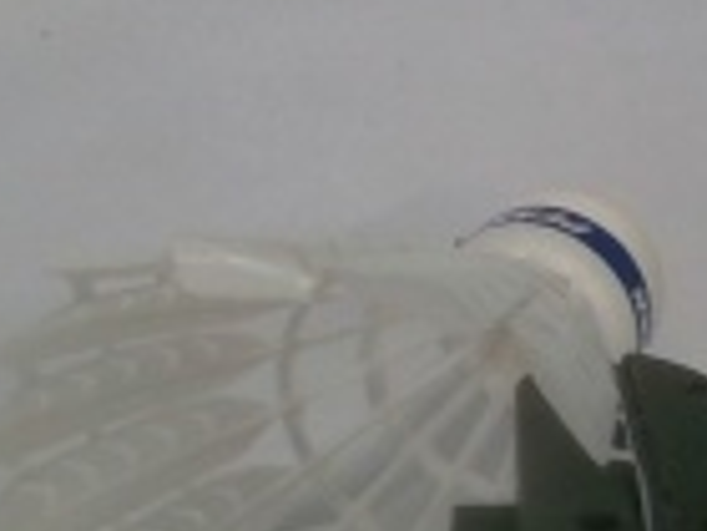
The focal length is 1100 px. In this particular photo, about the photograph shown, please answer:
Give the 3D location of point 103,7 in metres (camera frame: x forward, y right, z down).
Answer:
(0.191, -0.039, -0.041)

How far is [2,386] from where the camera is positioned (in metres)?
0.13

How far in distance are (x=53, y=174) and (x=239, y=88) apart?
36 millimetres

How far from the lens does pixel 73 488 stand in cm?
11.6

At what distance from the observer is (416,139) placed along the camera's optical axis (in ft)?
0.63

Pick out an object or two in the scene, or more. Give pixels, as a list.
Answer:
- shuttlecock [295,462]

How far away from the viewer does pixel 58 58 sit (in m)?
0.18

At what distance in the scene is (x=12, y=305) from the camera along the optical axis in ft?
0.49

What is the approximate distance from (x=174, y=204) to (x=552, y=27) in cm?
9.4

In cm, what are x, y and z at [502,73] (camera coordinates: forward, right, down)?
(20.9, 2.9, -3.6)

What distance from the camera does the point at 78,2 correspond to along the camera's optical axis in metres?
0.19

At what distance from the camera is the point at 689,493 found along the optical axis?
3.20 inches

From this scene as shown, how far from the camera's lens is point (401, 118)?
0.635 feet
